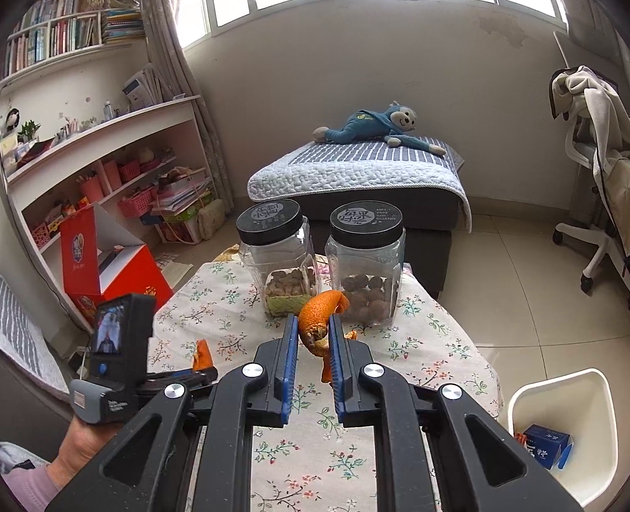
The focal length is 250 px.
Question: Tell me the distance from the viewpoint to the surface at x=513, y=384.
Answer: I'd say 0.422 meters.

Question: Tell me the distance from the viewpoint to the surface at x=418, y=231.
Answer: I'd say 0.577 meters.

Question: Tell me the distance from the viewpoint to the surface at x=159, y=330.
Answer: I'd say 0.417 meters.

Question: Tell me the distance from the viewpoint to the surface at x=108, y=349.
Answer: I'd say 0.147 meters.

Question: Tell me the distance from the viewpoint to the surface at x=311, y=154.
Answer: I'd say 0.741 meters.

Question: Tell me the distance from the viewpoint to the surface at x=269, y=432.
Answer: I'd say 0.251 meters.

